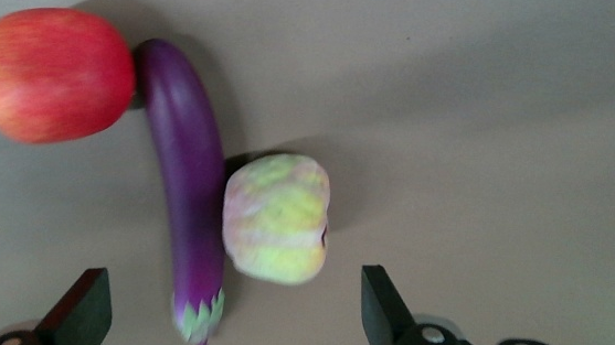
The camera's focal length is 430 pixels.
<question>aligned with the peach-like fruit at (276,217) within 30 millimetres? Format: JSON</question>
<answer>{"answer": true}</answer>
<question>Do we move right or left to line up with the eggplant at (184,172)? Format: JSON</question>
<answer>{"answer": "left"}</answer>
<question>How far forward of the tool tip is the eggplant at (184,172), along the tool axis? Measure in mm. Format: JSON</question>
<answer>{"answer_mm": 95}</answer>
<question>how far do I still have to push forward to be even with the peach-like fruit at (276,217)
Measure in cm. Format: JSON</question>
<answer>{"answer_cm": 7.6}</answer>
